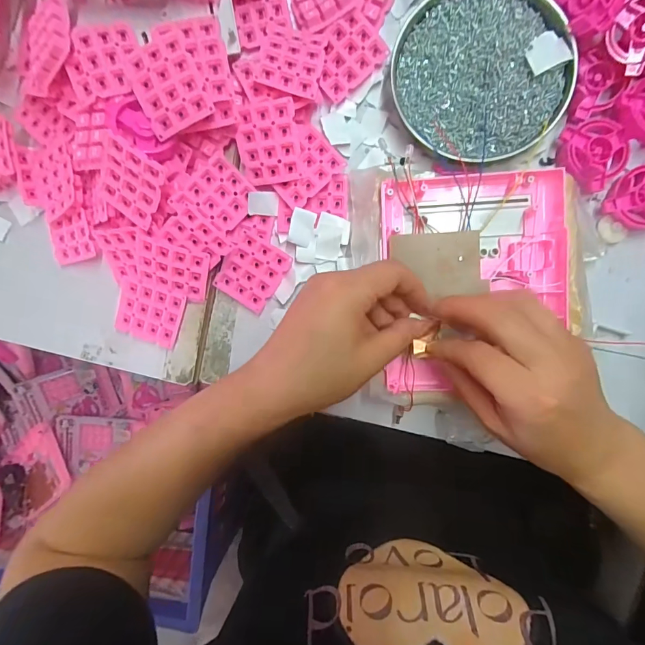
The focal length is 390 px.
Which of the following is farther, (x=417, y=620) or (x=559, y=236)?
(x=559, y=236)

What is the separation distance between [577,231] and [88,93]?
0.386 meters

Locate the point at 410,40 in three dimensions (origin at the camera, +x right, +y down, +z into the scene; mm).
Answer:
(71, -227, 313)

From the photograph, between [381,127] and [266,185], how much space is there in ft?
0.366

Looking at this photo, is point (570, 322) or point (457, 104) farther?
point (457, 104)

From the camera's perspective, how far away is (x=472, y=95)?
315 millimetres

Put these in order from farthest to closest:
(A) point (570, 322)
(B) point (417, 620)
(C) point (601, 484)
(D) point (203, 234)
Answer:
(D) point (203, 234) > (A) point (570, 322) > (C) point (601, 484) > (B) point (417, 620)

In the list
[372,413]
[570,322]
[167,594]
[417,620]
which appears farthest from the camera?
[167,594]

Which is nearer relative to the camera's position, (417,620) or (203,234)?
(417,620)

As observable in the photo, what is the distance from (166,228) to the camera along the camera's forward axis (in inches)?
12.41

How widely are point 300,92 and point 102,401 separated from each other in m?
0.747

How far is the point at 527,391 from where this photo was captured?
0.214m

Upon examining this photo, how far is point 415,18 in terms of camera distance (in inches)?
12.09

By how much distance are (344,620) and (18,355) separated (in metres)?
0.770

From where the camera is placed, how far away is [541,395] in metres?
0.211

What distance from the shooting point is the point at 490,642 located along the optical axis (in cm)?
20.2

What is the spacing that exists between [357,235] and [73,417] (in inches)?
28.24

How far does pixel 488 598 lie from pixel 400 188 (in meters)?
0.273

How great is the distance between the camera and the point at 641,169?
0.303 metres

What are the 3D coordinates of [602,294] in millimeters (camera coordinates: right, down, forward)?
(236, -23, 327)

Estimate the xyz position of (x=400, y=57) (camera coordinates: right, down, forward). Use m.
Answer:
(0.063, -0.215, 0.315)

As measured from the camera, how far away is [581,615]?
0.838ft

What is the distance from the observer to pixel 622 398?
12.93 inches
